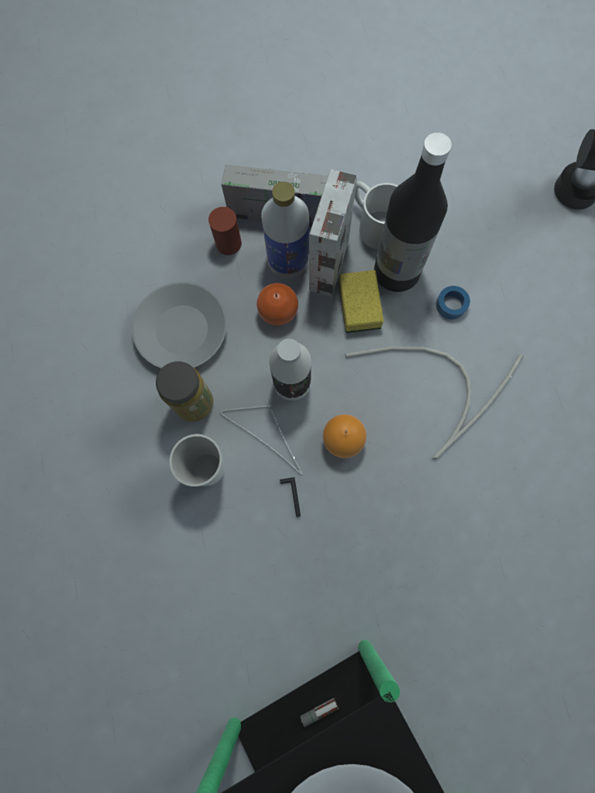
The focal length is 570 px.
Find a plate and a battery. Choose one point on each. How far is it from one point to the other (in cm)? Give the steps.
Plate: at (179, 324), depth ≈ 90.3 cm
Battery: at (319, 712), depth ≈ 74.2 cm
Difference in the image plane ≈ 57.2 cm
Depth difference = 90.3 − 74.2 = 16.1 cm
Distance = √(difference in the image plane² + depth difference²) = √(57.2² + 16.1²) = 59.4 cm
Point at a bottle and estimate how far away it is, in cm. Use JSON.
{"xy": [286, 231], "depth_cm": 79.5}
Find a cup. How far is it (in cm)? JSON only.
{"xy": [197, 461], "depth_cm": 84.6}
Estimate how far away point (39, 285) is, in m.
0.930
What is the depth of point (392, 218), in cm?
74.8
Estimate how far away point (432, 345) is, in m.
0.891
